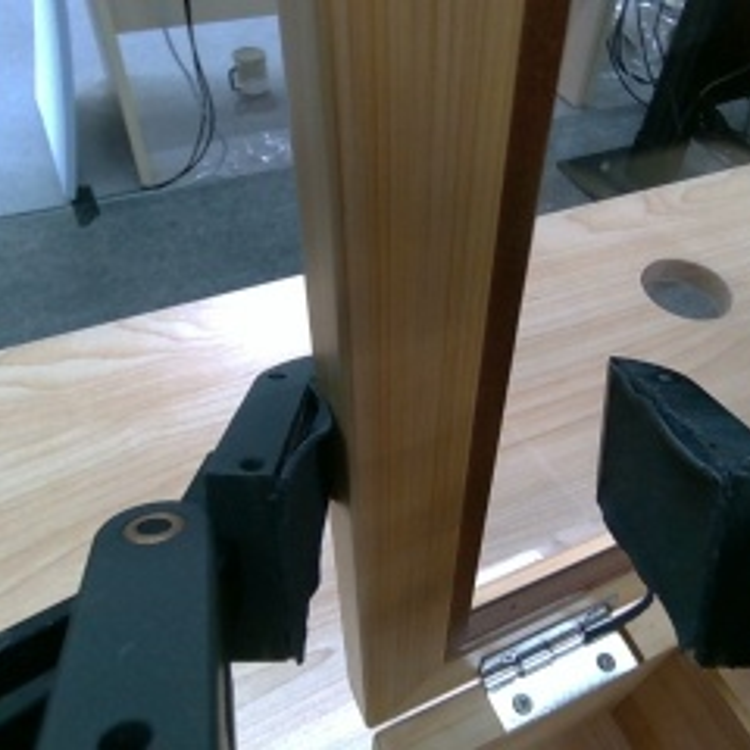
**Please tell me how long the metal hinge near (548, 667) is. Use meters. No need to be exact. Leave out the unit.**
0.04

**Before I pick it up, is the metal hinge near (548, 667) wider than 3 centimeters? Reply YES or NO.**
NO

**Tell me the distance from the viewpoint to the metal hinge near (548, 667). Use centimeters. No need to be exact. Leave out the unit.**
16

